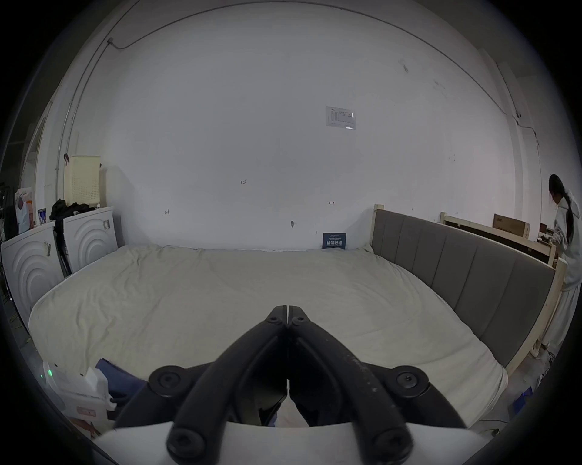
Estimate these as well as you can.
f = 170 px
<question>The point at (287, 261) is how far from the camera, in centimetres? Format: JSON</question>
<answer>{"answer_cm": 97.0}</answer>
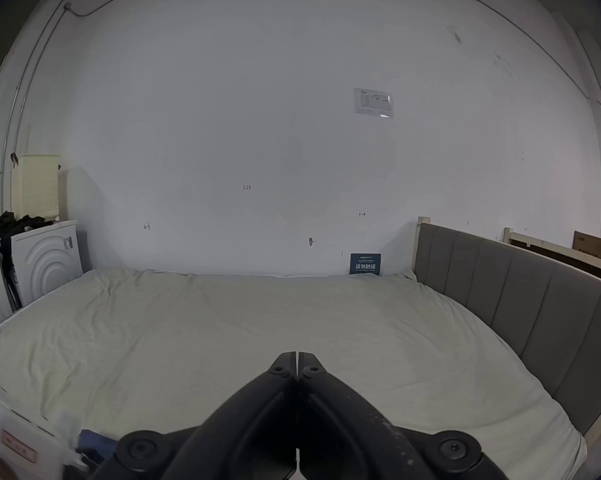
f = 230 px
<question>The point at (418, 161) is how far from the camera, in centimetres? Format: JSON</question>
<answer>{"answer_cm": 113.3}</answer>
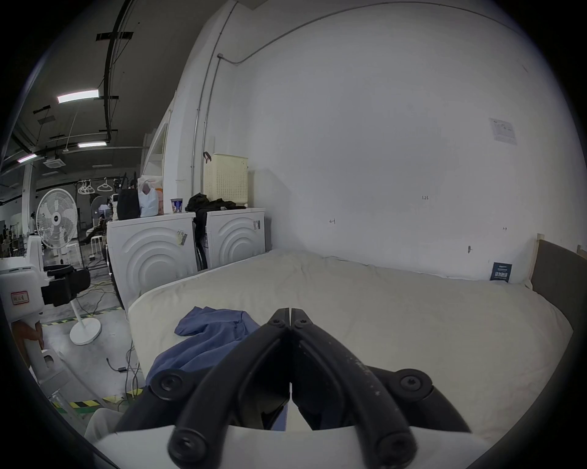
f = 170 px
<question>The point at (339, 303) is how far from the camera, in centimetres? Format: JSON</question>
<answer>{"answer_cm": 62.1}</answer>
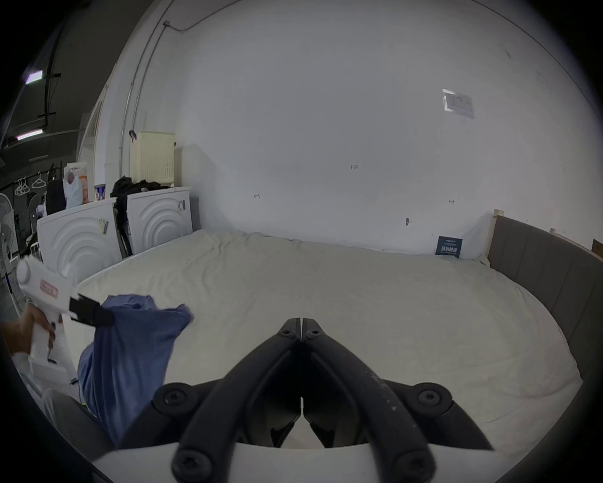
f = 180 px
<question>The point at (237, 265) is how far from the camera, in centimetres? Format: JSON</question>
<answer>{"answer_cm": 74.1}</answer>
